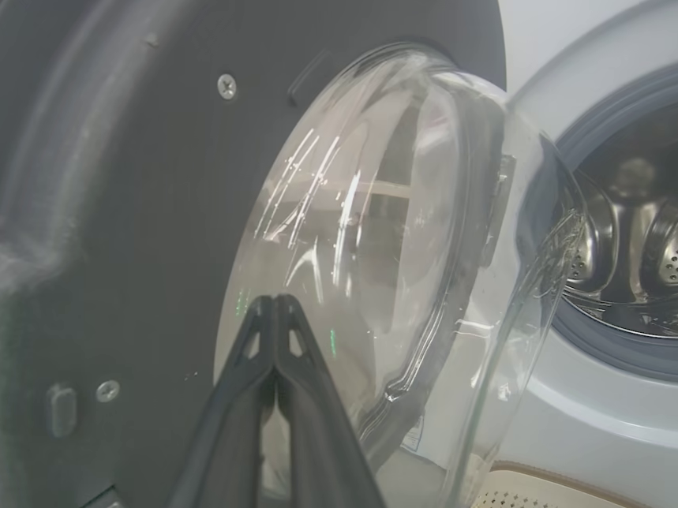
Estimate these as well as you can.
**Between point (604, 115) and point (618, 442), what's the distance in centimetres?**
37.5

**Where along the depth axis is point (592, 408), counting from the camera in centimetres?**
51.3

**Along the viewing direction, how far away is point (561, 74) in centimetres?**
38.5

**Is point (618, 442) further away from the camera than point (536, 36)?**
yep

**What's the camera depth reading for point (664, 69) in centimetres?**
35.9

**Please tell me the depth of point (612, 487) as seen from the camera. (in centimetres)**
52.4

